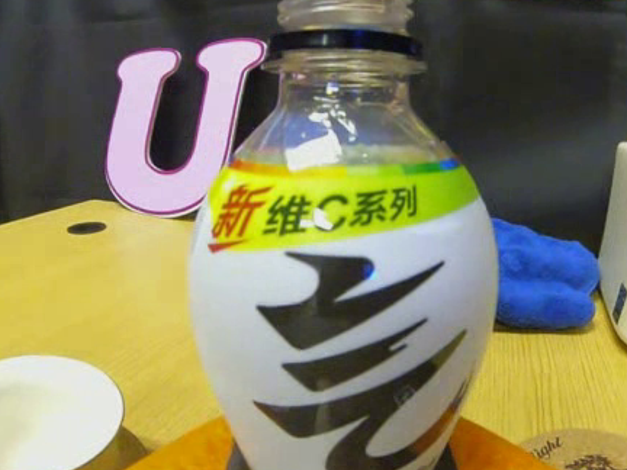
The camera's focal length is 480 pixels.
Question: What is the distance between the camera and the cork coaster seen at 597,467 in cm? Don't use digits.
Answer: Eighteen centimetres

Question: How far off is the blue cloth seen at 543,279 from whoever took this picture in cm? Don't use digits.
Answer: Forty centimetres

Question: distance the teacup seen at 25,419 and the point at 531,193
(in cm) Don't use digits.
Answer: Sixty-three centimetres

